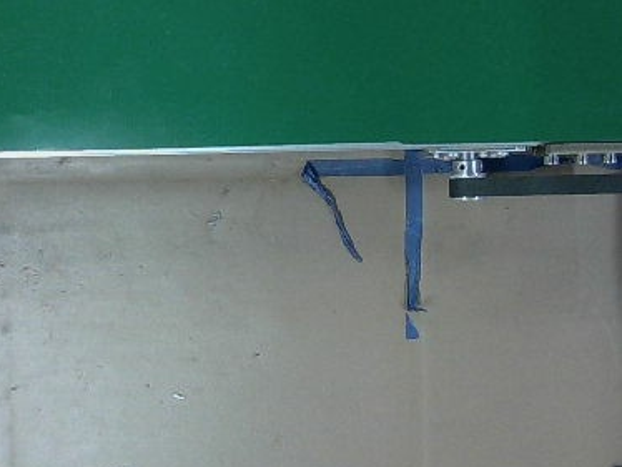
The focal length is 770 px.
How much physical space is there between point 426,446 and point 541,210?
0.156m

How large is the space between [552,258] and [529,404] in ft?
0.288

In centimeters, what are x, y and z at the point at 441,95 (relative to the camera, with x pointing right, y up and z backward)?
(6.5, 6.9, -38.3)

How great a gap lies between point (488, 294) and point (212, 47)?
21.4 centimetres

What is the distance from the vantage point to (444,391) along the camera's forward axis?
18.20 inches

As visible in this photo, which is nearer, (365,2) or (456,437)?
(365,2)

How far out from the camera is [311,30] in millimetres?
385

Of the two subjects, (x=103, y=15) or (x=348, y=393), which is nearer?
(x=103, y=15)

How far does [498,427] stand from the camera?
46.2 centimetres

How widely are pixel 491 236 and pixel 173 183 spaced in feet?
0.627

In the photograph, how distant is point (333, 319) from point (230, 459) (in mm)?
105

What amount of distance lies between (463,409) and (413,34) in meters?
0.223

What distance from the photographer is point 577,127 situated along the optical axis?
1.251ft

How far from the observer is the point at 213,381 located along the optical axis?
46.7cm

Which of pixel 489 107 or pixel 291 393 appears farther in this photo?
pixel 291 393

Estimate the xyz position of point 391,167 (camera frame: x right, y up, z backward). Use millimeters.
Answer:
(48, 39, -456)

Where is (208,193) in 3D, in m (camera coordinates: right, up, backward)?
(-0.061, 0.024, -0.461)

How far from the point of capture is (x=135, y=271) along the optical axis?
1.527ft

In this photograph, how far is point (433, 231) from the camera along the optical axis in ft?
1.502

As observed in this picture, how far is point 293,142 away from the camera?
1.267 ft

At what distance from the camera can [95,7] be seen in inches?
15.26
